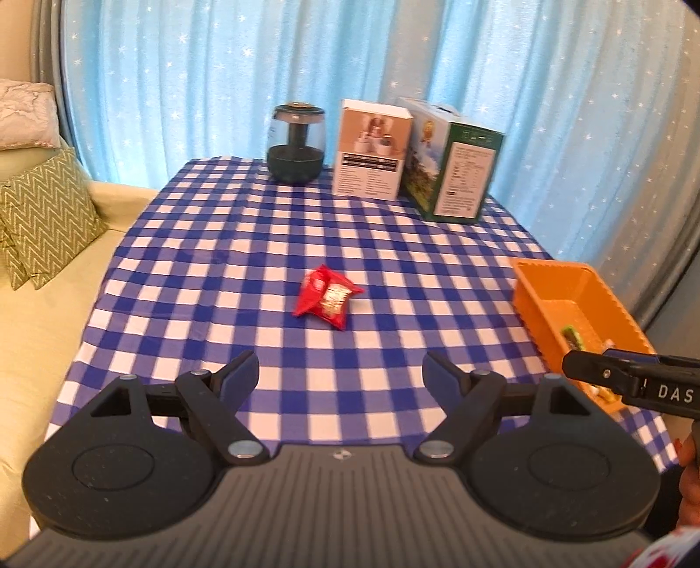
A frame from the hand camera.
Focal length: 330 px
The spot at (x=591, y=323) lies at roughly 43.9 cm from the camera.
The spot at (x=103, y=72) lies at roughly 76.9 cm from the camera.
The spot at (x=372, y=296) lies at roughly 43.5 cm from the camera.
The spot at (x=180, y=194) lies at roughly 58.3 cm from the camera.
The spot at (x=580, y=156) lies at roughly 74.5 cm from the camera.
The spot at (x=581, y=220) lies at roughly 85.5 cm from the camera.
